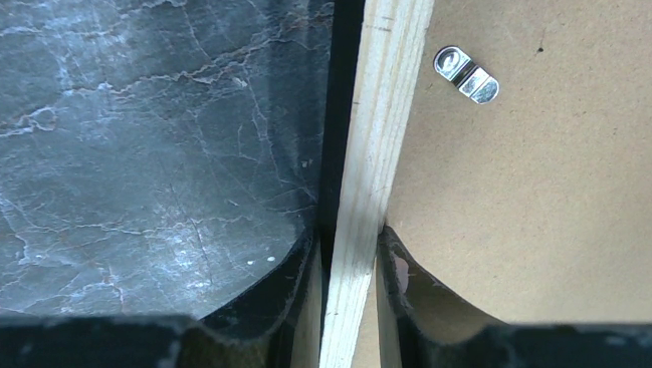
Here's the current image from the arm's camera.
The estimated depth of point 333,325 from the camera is 16.4 cm.
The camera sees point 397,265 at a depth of 10.3 cm.
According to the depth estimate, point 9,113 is 10.2 cm from the camera.
